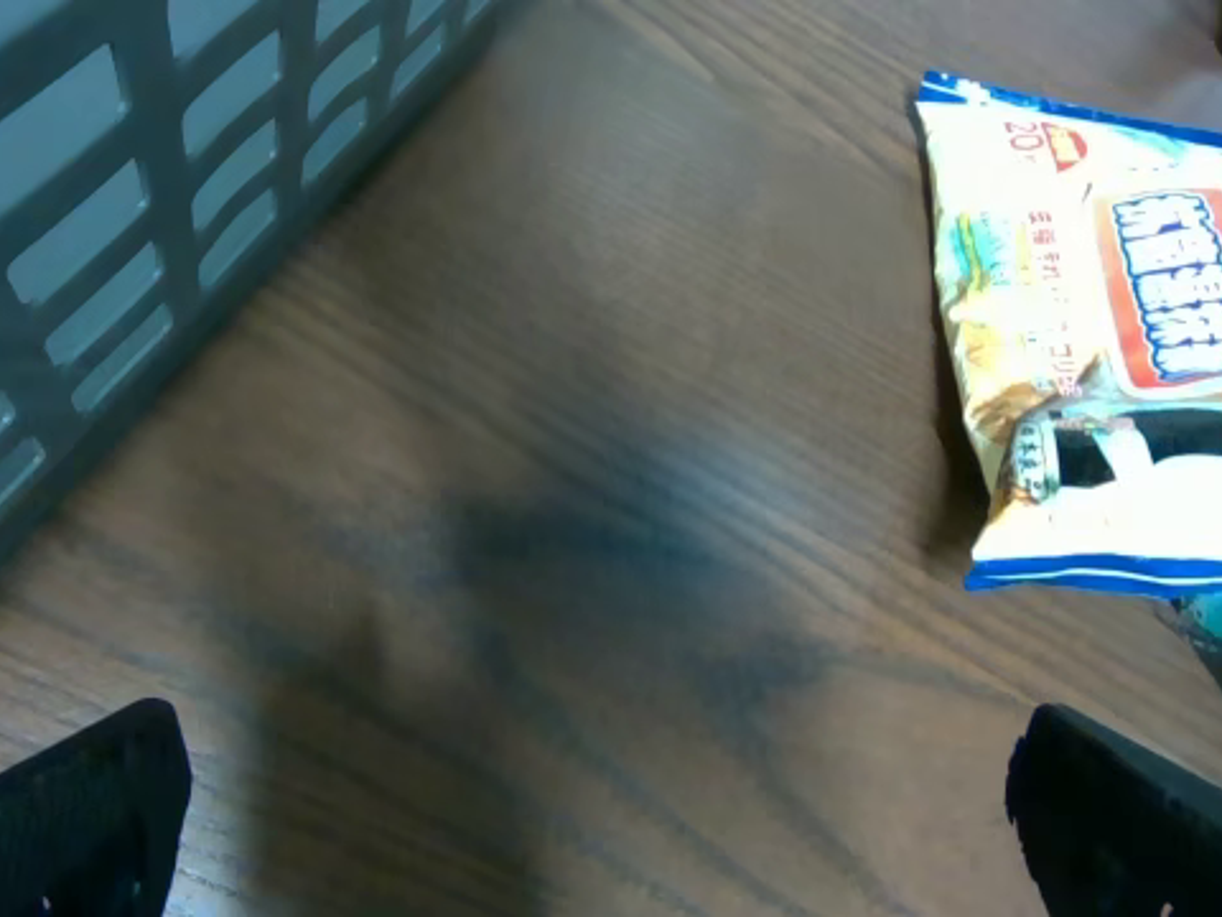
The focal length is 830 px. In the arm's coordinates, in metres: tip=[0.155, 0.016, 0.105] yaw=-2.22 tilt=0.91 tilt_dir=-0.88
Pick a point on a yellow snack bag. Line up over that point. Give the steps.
Yellow snack bag: at (1164, 332)
Where the gripper would land: (467, 788)
Gap right in the picture: about 0.192 m
Gap up in the picture: about 0.128 m
Picture right, in the arm's axes = (cos(yaw), sin(yaw)) = (cos(-2.22), sin(-2.22)) = (-0.605, -0.797)
Picture up, in the arm's axes = (-sin(yaw), cos(yaw)) = (0.797, -0.605)
Move = gap right * picture right + gap up * picture up = 0.192 * (-0.605, -0.797) + 0.128 * (0.797, -0.605) = (-0.014, -0.230) m
New position = tip + move = (0.155, 0.016) + (-0.014, -0.230) = (0.141, -0.214) m
Length of the move = sqrt((-0.014)^2 + (-0.230)^2) = 0.230 m
Lined up already (within 0.02 m)? 0.230 >= 0.02, so no
